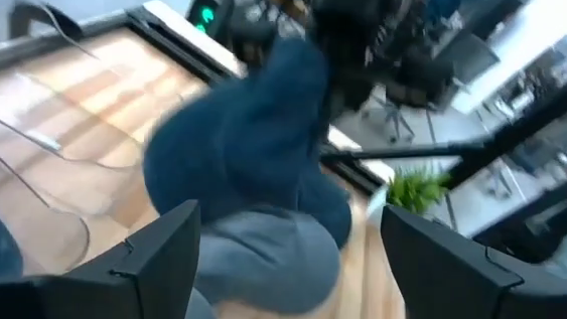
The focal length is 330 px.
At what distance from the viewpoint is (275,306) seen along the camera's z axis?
16.58 inches

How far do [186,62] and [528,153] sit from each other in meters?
4.71

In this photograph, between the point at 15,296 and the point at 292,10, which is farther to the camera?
the point at 292,10

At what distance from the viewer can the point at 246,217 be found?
0.43 metres

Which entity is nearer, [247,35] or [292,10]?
[247,35]

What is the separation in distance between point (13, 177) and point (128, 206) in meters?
0.13

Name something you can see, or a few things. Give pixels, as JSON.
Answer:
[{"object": "hat", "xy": [243, 167]}]

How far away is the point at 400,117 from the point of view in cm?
360.9

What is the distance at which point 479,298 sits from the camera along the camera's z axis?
68 millimetres

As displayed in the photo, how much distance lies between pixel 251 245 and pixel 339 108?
0.716ft

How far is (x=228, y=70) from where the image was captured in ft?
2.46

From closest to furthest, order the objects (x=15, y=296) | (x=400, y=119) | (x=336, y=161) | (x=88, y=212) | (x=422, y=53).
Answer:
1. (x=15, y=296)
2. (x=422, y=53)
3. (x=88, y=212)
4. (x=336, y=161)
5. (x=400, y=119)

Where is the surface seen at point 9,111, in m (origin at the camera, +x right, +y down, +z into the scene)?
(-0.354, -0.063, 0.409)

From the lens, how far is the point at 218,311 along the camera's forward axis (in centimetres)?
39.1

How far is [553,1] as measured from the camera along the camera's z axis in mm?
3693

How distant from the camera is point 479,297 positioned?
0.223ft

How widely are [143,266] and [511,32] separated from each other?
16.001 feet

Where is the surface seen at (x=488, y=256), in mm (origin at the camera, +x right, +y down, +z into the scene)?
(46, 22, 73)
